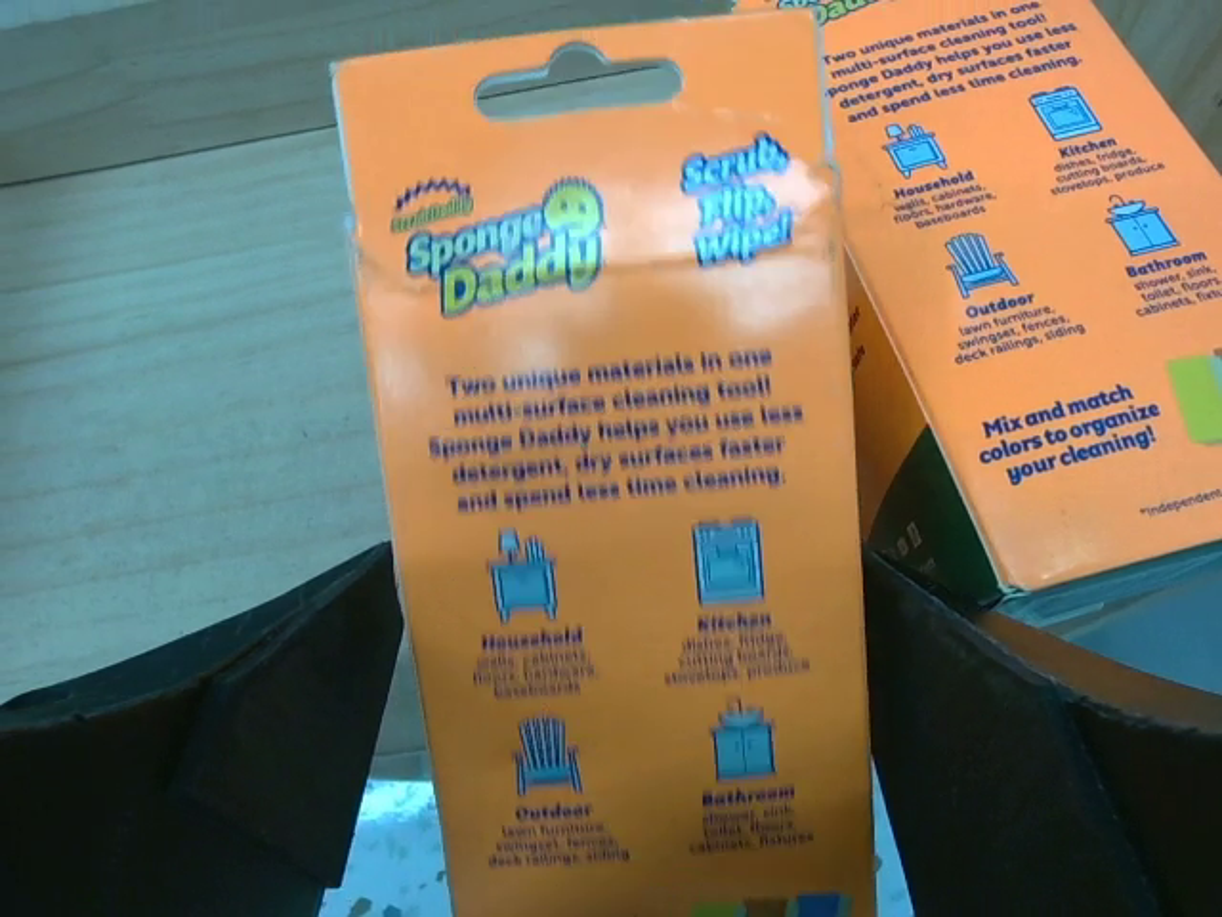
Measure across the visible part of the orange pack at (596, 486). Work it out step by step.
Actual span ≈ 6.4 cm
Opposite edges: (392, 510), (851, 457)
Apparent span = sqrt((851 - 392)^2 + (510 - 457)^2) = 462 px
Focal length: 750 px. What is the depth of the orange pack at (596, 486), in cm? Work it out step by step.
Depth = focal length * actual span / apparent span = 750 * 6.4 / 462 = 10.4 cm
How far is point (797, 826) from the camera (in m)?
0.11
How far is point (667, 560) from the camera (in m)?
0.10
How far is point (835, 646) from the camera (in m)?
0.11
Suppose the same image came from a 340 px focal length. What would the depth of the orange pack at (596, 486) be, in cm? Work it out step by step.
Depth = focal length * actual span / apparent span = 340 * 6.4 / 462 = 4.7 cm
